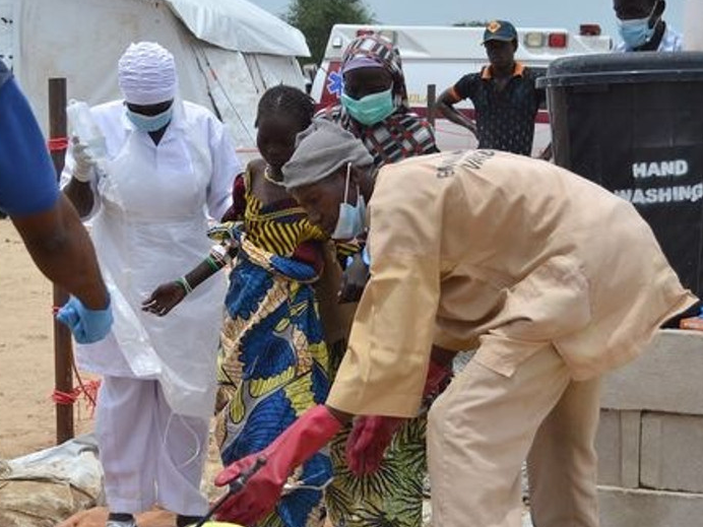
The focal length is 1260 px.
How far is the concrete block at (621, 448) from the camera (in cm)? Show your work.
Edges: (619, 410), (617, 487)
Actual size: about 25.5 cm
Size in the image = sqrt((619 - 617)^2 + (487 - 410)^2) = 77 px
Distance from the camera = focal length * actual size / size in the image = 1260 * 25.5 / 77 = 417.3 cm
